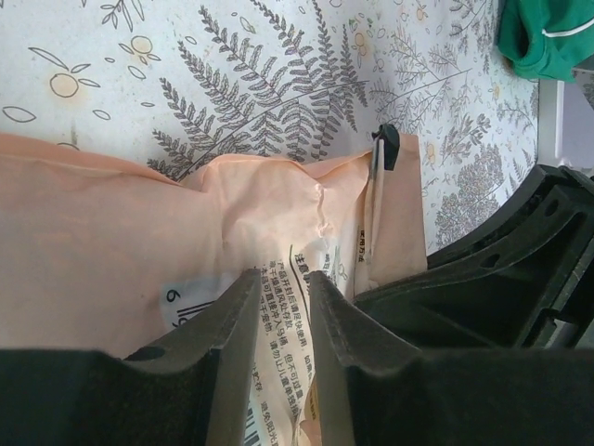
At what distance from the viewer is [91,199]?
126 millimetres

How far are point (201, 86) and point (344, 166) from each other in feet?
0.24

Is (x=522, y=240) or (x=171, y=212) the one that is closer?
(x=171, y=212)

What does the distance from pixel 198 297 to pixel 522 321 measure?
0.14 m

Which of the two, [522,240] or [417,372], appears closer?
[417,372]

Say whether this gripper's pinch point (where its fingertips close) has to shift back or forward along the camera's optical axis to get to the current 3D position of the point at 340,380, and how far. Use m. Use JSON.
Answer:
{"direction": "back", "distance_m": 0.081}

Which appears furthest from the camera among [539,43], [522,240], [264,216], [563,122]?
[563,122]

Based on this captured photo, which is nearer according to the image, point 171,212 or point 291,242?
point 171,212

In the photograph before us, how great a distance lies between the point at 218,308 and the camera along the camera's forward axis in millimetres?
101

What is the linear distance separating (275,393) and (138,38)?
0.487 ft

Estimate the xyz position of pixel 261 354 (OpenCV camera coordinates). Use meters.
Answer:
(-0.014, 0.051, 0.155)

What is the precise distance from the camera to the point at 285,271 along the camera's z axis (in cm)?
16.0

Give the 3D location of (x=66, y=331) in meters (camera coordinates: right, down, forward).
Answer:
(-0.073, 0.034, 0.123)

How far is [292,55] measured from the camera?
0.673ft

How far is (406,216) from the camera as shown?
212 millimetres

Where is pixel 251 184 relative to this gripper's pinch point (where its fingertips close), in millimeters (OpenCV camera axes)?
(-12, -35, 2)

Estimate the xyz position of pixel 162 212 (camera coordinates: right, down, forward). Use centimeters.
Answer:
(-4.5, -0.4, 13.2)

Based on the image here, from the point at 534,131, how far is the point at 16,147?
1.736 ft

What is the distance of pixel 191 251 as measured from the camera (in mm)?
136

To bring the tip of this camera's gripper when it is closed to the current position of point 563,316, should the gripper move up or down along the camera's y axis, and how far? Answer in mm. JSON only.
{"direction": "down", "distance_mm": 19}

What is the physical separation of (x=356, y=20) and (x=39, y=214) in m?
0.20

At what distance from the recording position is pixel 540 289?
0.17m

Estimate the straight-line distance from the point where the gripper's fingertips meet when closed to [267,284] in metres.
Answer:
0.01

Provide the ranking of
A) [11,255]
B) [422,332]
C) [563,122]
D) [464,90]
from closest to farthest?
[11,255] < [422,332] < [464,90] < [563,122]

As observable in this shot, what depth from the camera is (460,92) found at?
13.46 inches

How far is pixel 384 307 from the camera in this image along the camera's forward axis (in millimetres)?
209

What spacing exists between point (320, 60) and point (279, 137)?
5.3cm
